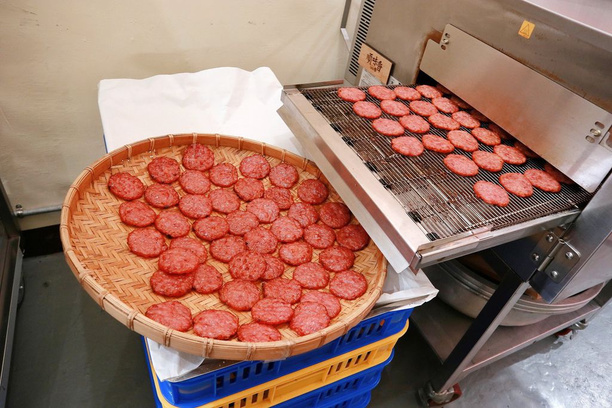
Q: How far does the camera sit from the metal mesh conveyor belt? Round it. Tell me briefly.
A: 115 cm from the camera.
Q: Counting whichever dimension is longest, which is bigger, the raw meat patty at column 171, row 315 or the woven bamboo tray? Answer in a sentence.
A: It'd be the woven bamboo tray.
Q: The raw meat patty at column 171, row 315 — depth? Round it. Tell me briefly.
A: 103 cm or so.
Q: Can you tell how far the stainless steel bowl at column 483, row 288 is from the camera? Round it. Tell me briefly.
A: Looks like 151 cm.
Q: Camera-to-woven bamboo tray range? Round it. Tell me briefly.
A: Somewhere near 112 cm.
